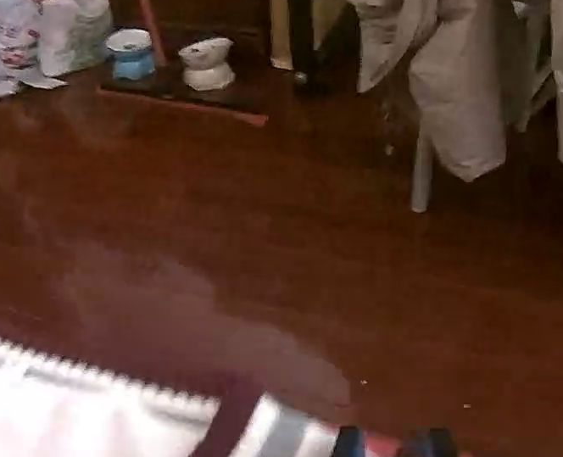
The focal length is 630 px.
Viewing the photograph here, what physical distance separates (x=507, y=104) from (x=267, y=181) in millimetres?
504

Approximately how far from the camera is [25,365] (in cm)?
18.9

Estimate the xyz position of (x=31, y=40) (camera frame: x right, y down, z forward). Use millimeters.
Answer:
(-769, -572, 1747)

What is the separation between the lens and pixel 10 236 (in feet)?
3.856

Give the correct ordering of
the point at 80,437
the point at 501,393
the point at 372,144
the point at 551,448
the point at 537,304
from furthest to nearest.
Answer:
1. the point at 372,144
2. the point at 537,304
3. the point at 501,393
4. the point at 551,448
5. the point at 80,437

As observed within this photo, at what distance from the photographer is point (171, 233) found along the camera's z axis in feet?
3.632

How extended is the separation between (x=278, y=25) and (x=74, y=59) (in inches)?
24.34

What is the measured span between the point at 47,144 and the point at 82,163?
0.519 ft

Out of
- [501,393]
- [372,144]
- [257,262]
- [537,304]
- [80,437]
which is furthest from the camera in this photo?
[372,144]

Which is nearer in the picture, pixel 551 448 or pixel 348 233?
pixel 551 448

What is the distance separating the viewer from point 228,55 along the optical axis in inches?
59.89

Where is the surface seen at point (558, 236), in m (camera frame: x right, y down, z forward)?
(0.448, 0.007, 0.957)

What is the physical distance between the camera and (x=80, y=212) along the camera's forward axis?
120.0cm

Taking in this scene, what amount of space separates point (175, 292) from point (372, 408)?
1.256 feet

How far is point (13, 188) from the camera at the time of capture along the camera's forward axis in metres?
1.305

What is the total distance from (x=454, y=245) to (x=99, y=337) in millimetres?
578

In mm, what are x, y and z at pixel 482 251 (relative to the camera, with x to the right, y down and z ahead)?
(314, 34, 957)

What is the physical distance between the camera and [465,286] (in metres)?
0.908

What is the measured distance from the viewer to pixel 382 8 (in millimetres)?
730

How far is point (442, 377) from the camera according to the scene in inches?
31.07

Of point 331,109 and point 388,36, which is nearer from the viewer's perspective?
point 388,36

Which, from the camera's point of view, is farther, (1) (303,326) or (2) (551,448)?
(1) (303,326)

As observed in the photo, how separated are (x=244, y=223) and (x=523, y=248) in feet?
1.551
